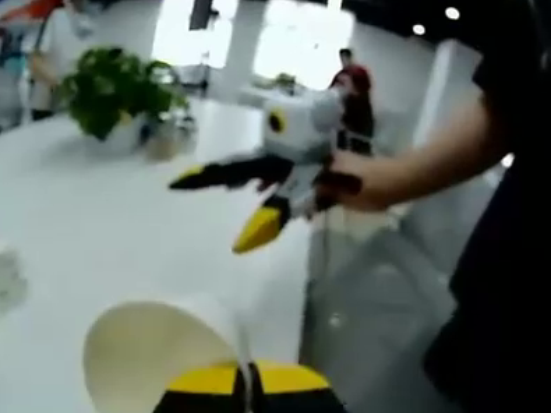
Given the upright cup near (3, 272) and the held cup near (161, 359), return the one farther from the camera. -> Looks like the upright cup.
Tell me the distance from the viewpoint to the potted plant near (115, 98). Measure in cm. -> Around 62.0 cm.
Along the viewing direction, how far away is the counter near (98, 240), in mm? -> It's 416 mm away.
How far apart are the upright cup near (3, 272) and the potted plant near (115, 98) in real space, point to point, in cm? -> Around 52.5 cm, point to point.
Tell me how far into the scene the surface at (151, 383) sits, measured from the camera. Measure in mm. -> Looks like 91 mm.
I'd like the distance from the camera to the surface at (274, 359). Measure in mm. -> Roughly 313 mm.
